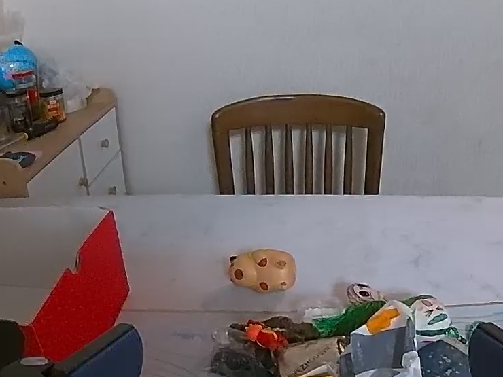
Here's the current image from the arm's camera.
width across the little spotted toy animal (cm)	4.6
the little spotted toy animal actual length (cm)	7.4
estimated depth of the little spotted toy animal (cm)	55.0
